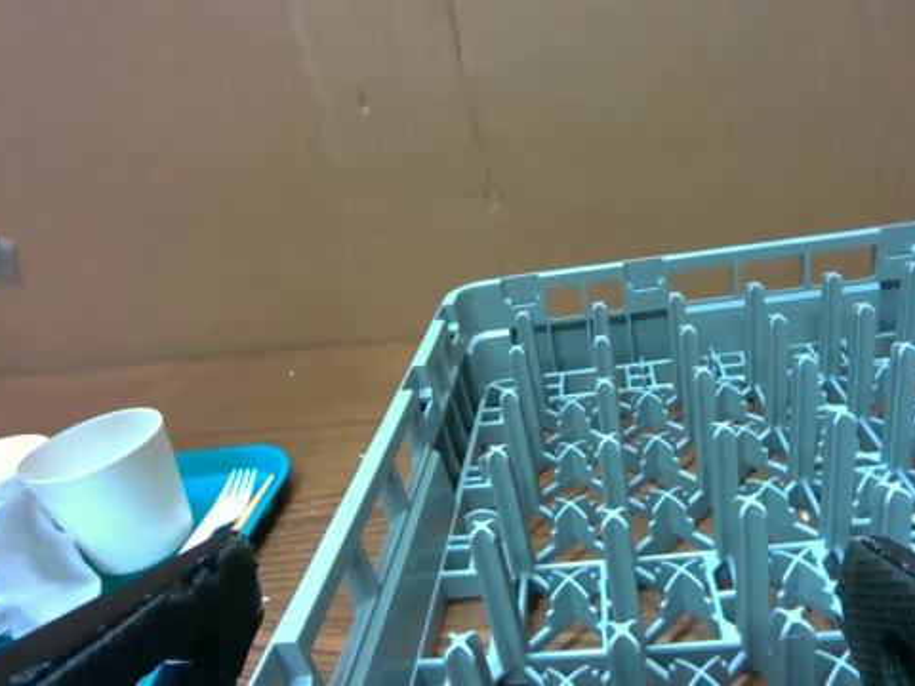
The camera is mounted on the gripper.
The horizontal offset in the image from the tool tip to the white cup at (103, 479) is 10 in to the left.
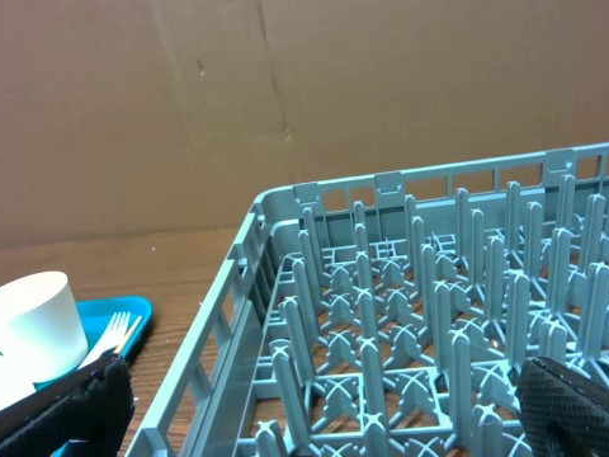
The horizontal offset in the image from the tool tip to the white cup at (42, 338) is 10 in to the left.
